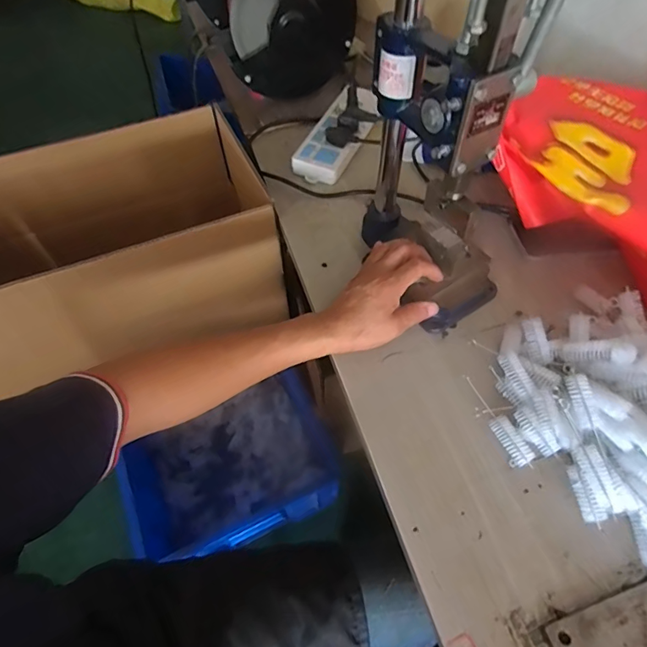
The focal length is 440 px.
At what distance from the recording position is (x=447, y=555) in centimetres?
40.1

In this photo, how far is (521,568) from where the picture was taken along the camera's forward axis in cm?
39.4

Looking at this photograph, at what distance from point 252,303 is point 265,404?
1.485ft

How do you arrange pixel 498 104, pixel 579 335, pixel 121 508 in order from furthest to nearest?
pixel 121 508 → pixel 579 335 → pixel 498 104

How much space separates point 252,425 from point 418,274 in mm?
782

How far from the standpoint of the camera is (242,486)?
1082mm

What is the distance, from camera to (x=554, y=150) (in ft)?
1.80

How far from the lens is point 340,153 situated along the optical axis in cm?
70.3

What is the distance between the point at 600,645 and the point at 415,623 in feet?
0.68

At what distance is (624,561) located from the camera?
39.6 centimetres

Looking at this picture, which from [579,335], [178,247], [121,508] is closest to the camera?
[579,335]

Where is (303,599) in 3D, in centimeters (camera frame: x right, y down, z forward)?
(-2.2, 31.1, 49.3)

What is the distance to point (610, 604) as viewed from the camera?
36.8 cm

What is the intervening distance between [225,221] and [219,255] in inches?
2.55

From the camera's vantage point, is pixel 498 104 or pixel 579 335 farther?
pixel 579 335

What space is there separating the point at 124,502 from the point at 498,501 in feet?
3.17

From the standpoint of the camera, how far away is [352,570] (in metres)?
0.51

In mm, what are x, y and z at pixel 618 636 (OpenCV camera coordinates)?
(239, 254, 355)

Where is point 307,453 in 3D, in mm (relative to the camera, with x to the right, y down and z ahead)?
(-39, 324, 1092)

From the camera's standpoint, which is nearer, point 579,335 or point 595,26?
point 579,335

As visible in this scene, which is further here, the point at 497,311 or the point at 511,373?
the point at 497,311

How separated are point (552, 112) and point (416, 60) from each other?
0.27 metres

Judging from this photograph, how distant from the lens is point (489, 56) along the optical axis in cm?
33.7
